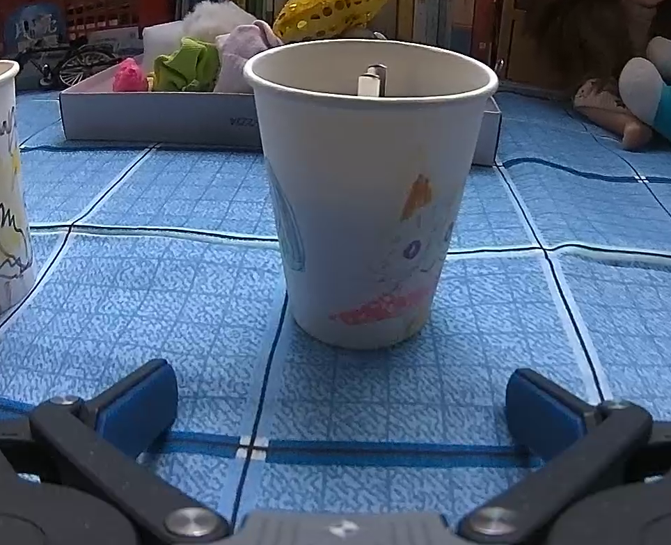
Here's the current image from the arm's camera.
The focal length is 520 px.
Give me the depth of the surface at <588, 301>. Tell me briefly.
About 19.8 centimeters from the camera.
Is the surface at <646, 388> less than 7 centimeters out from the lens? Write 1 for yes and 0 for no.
0
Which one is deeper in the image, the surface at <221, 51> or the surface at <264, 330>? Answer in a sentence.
That's the surface at <221, 51>.
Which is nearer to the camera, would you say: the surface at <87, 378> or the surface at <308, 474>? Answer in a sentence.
That's the surface at <308, 474>.
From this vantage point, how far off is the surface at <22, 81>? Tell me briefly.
Roughly 47.2 centimeters from the viewpoint.
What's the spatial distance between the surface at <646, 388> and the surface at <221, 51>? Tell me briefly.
About 30.6 centimeters.
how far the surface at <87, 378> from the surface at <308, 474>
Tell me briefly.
~8.0 centimeters
